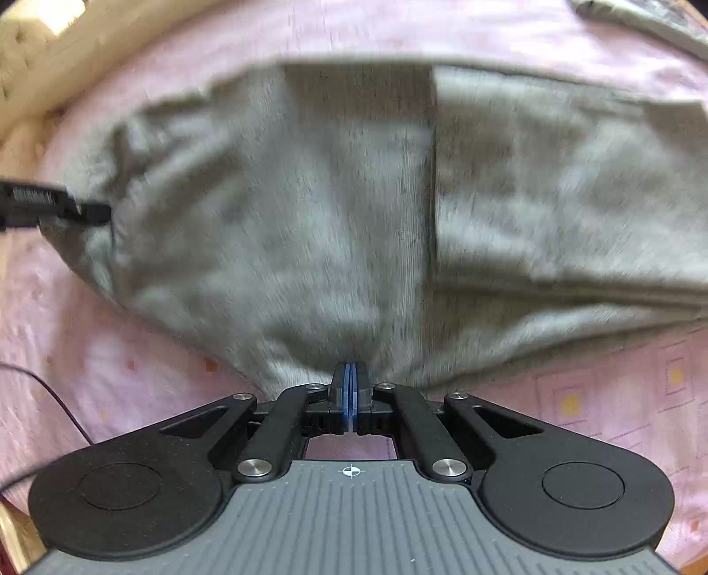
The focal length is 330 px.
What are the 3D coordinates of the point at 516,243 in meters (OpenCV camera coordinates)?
(0.078, -0.025, 0.142)

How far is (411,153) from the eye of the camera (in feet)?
0.539

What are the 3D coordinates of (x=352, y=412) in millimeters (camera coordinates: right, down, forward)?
(0, 34, 94)

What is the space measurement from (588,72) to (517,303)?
8.68 inches

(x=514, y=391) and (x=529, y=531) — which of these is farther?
(x=514, y=391)

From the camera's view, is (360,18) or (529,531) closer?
(529,531)

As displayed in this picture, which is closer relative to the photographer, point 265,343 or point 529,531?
point 529,531

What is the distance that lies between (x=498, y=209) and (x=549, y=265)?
0.123 ft

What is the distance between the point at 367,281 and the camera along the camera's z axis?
0.154 meters

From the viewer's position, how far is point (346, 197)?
16.5cm

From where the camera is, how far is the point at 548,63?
0.581 feet

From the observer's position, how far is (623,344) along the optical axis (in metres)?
0.125

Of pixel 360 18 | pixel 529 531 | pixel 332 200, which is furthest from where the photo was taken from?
pixel 360 18

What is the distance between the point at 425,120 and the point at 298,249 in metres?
0.104

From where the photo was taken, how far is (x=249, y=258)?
0.164 meters

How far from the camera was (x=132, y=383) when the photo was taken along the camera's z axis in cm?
18.4

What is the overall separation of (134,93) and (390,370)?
49.0 centimetres

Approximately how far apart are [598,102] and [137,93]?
1.694ft

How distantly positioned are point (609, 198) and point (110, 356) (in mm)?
345

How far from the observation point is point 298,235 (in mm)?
163

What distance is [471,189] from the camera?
0.499 ft

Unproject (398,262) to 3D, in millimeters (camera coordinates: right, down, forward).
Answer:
(22, -17, 154)

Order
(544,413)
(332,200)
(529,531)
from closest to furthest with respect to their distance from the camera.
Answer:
1. (529,531)
2. (544,413)
3. (332,200)
